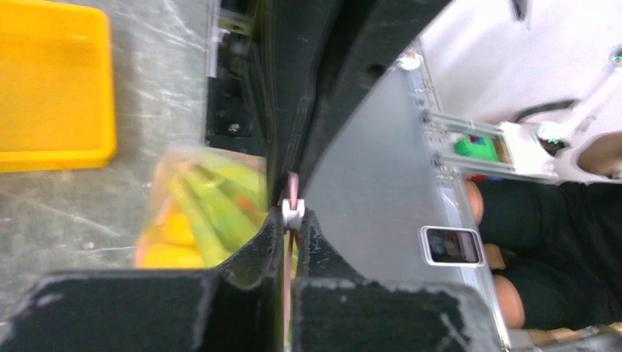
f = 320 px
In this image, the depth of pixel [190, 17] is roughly 61.0 centimeters.
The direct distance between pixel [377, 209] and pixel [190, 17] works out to 51.9 centimeters.
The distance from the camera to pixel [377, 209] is 61.1 centimeters.
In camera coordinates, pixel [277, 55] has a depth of 10.5 centimeters.
